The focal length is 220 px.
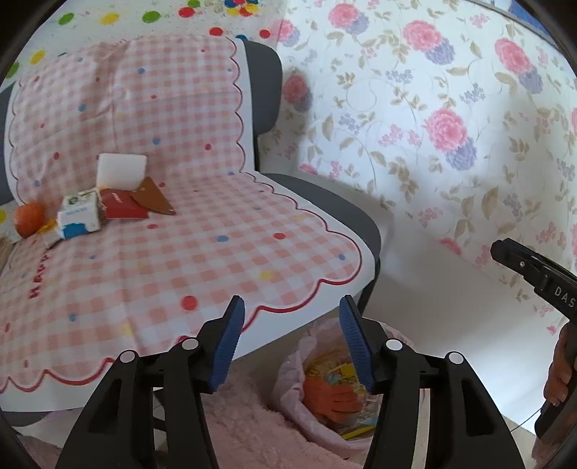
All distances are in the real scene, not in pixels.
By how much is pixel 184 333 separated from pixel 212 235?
5.40 inches

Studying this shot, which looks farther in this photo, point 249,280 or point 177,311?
point 249,280

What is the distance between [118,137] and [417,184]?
67.9 centimetres

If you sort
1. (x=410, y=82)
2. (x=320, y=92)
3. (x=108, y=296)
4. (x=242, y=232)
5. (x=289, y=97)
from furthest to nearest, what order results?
1. (x=289, y=97)
2. (x=320, y=92)
3. (x=410, y=82)
4. (x=242, y=232)
5. (x=108, y=296)

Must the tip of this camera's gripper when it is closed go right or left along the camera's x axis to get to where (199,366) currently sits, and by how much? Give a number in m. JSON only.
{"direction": "left", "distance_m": 0.030}

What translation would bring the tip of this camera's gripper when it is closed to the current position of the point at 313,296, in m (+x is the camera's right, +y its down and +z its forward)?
(0.024, 0.018, 0.097)

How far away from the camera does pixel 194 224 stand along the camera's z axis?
283mm

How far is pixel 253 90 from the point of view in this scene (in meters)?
0.410

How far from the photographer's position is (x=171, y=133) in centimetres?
35.7

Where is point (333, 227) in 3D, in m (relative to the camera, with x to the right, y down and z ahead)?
(0.063, -0.027, 0.321)

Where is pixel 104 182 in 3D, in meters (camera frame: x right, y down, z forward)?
(-0.345, -0.117, 0.293)

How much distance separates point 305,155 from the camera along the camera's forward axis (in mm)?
696

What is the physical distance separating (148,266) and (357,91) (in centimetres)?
63.4

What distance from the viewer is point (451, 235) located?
0.462m

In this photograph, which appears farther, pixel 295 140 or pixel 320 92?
pixel 295 140

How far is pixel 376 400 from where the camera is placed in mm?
352

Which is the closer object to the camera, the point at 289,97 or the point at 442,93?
the point at 442,93

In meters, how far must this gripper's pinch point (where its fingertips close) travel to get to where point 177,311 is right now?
0.108

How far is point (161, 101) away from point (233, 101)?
0.521ft

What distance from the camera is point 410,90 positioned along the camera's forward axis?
394 mm

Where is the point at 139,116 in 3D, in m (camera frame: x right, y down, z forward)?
(-0.284, -0.244, 0.294)

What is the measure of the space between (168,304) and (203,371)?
0.137 metres

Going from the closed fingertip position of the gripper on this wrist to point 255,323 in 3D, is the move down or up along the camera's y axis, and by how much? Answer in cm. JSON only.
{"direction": "down", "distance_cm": 3.5}

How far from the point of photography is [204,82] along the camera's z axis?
34.4cm

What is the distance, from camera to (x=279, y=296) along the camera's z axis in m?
0.214

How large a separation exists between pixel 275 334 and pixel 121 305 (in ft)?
0.486

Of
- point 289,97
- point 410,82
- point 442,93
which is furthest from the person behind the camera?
point 289,97
